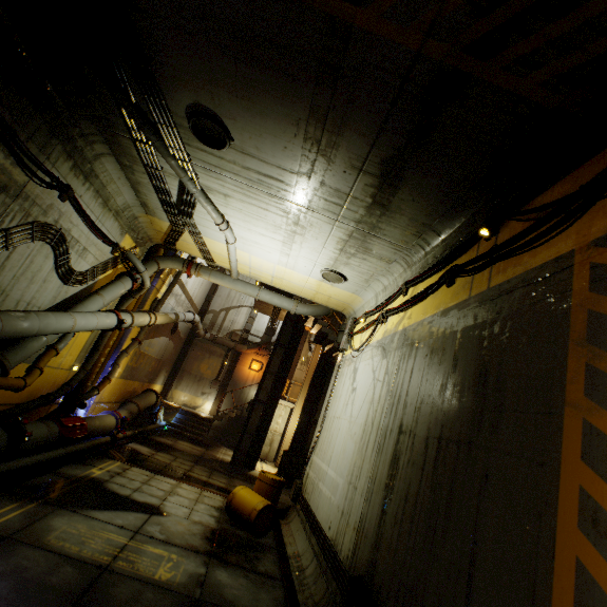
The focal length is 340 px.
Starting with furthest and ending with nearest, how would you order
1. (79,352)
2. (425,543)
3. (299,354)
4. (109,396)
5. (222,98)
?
(299,354) → (109,396) → (79,352) → (222,98) → (425,543)

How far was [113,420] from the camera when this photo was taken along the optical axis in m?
12.8

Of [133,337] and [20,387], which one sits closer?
[20,387]

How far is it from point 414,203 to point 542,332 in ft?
11.5

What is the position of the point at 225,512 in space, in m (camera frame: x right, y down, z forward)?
(-2.14, 5.72, 9.52)

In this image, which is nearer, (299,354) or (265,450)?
(265,450)

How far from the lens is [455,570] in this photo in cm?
345

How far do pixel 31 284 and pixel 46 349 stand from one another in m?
1.66

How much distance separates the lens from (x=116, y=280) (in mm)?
10557

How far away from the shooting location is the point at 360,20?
12.2 ft

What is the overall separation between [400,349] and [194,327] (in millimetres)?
16134

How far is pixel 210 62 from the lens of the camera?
488 cm

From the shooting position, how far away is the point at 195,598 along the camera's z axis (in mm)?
5376

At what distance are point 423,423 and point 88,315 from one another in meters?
8.14

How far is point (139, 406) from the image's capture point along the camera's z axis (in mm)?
15033

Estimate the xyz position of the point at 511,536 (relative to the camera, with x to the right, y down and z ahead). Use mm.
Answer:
(1800, 2012, 2953)

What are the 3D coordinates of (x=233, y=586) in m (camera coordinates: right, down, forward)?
(-1.20, 4.90, 6.06)

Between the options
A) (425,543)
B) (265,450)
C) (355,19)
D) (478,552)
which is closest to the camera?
(478,552)

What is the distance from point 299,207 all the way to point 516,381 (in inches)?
218

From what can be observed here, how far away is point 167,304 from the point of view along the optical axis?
17.3m

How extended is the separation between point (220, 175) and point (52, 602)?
731 centimetres

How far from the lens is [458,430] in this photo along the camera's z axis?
13.7 feet

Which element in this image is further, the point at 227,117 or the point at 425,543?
the point at 227,117
